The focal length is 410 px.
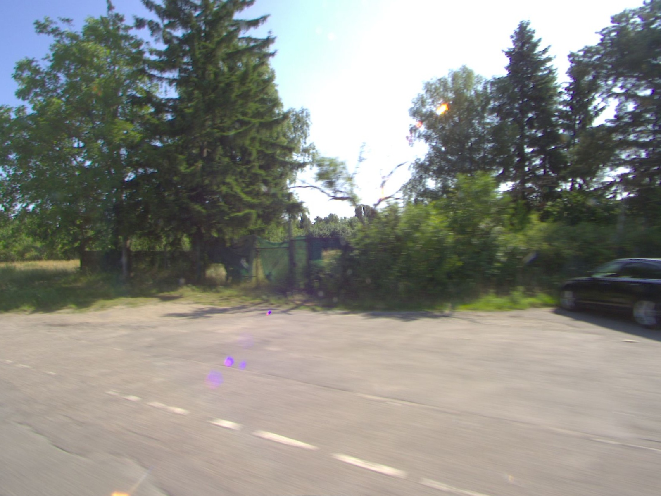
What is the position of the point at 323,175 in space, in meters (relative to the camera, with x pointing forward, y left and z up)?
(13.98, 0.25, 2.40)

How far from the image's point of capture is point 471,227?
45.3 ft

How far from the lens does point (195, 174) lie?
15192mm

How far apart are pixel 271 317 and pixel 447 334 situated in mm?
4498

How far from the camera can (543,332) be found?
8.59 metres

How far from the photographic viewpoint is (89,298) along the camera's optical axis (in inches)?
537

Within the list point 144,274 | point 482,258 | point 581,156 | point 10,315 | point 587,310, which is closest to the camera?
point 10,315

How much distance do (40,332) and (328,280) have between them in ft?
28.1

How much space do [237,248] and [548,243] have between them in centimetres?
1150

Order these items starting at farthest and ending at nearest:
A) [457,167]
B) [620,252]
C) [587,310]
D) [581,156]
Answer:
[457,167]
[581,156]
[620,252]
[587,310]

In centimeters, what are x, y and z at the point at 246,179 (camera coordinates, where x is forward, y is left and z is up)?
(2043, 424, 333)

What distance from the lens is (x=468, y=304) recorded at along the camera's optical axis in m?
12.5

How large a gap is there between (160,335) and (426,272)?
321 inches

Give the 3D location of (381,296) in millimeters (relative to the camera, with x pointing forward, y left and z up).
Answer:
(13047, -1633, -1476)

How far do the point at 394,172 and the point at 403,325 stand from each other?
22.1 feet

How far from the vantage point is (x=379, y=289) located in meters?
13.4

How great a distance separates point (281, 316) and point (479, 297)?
6.35 metres

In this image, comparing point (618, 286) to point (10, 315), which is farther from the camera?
point (10, 315)

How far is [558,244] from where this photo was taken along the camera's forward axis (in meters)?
14.6

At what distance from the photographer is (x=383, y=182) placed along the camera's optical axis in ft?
47.6

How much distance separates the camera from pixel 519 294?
1264cm

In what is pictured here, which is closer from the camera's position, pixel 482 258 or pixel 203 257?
pixel 482 258

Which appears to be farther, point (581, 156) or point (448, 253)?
point (581, 156)
